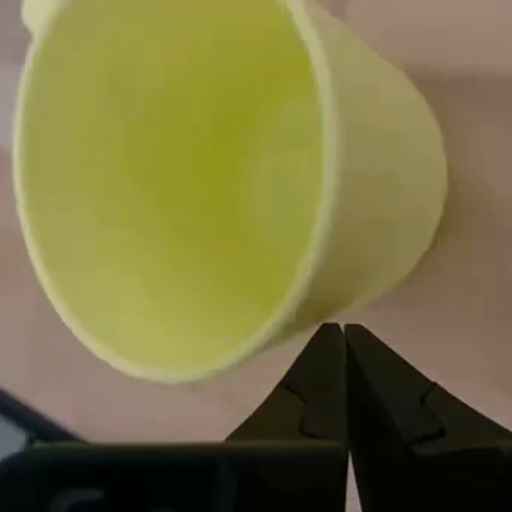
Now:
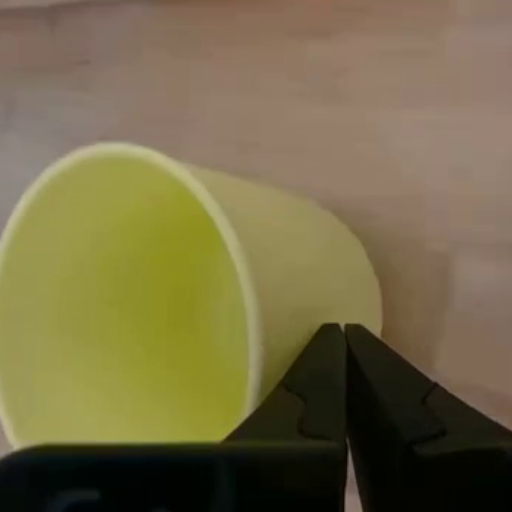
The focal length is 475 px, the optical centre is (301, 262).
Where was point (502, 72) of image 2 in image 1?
out of view
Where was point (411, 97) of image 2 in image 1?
out of view
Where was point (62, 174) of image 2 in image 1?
out of view
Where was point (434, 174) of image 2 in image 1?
out of view
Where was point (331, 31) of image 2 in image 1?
out of view
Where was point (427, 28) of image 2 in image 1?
out of view
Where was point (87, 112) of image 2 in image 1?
out of view
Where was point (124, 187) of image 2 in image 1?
out of view
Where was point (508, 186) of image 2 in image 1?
out of view
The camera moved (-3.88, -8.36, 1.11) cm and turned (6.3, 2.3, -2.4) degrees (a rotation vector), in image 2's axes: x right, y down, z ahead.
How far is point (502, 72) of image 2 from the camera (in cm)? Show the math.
Match in image 1: out of view, so can't triangulate
Depth ~ 15.4 cm
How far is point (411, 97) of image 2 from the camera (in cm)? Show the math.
Match in image 1: out of view, so can't triangulate
Depth ~ 16.8 cm
